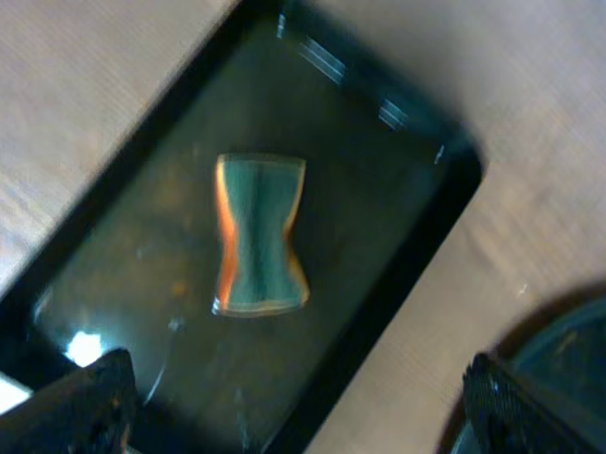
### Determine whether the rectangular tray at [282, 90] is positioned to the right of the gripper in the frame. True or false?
false

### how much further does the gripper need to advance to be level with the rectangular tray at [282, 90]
8.7in

